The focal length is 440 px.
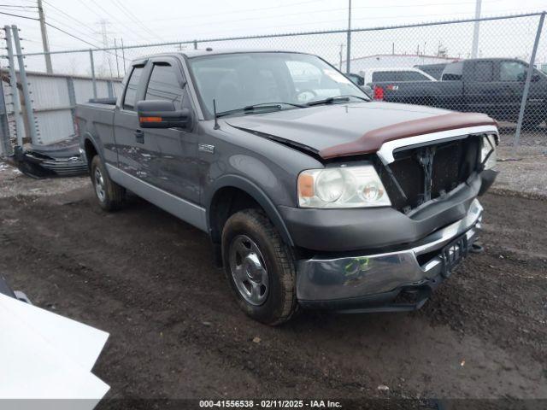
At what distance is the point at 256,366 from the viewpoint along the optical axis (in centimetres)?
273

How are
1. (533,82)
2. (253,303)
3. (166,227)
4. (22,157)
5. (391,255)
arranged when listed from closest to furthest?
(391,255)
(253,303)
(166,227)
(22,157)
(533,82)

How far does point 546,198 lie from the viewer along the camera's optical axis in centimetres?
574

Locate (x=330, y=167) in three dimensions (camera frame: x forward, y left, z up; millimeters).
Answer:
(2490, -320, 209)

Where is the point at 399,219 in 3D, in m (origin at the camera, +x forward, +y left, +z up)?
(2.47, -0.70, -0.08)

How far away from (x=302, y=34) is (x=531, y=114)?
641cm

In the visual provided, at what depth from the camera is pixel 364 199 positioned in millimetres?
2488

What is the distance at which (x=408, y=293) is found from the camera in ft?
8.68

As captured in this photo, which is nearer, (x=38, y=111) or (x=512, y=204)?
(x=512, y=204)

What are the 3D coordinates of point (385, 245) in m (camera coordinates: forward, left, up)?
(2.45, -0.62, -0.22)

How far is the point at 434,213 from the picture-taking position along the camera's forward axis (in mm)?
2682

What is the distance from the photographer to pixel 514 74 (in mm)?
11141

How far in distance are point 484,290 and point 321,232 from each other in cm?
185

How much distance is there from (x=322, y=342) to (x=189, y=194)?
1.61 m

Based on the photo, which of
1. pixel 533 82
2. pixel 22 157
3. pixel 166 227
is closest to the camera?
pixel 166 227

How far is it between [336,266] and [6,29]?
10423 mm

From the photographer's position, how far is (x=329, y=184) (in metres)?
2.49

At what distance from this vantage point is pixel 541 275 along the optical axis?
372 centimetres

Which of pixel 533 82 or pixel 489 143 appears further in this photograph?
pixel 533 82

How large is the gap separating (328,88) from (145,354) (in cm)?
273

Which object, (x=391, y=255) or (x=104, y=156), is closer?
(x=391, y=255)

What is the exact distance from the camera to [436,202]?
287 centimetres

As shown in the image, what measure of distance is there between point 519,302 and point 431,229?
1281 millimetres
